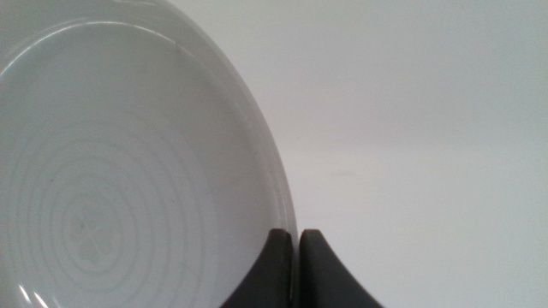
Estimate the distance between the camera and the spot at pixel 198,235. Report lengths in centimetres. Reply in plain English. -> 14.9 cm or so.
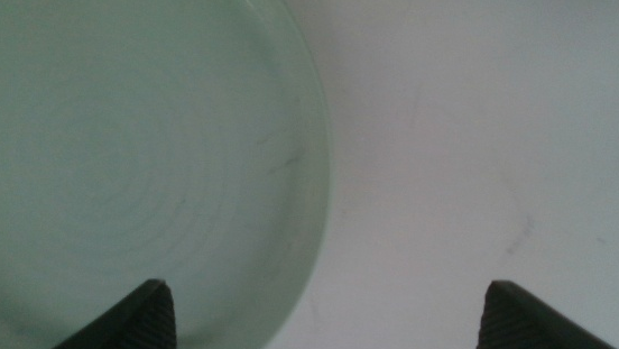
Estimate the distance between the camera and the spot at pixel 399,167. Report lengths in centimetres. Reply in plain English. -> 18.2 cm or so.
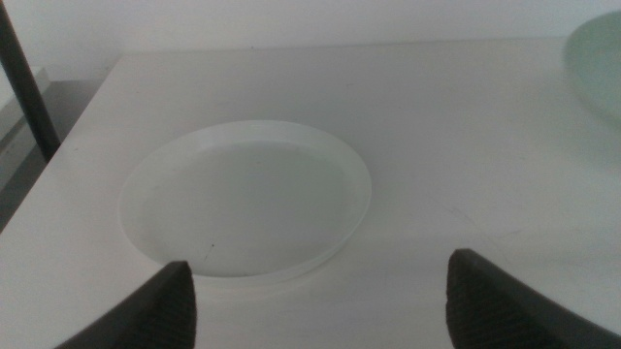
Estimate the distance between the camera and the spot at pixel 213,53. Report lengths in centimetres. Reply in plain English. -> 60.1 cm or so.
